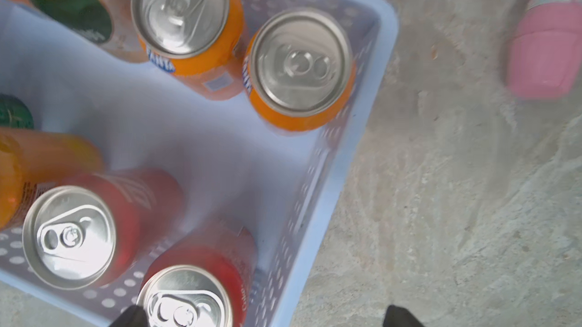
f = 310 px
[INFO] end effector centering move for the pink tube at (552,37): right: 8 in and up: 2 in
[INFO] forward gap from the gripper tips along the gripper's pointing direction to the light-blue basket at (267,177): 7 in
[INFO] the pink tube at (552,37) distance along gripper axis: 7 in
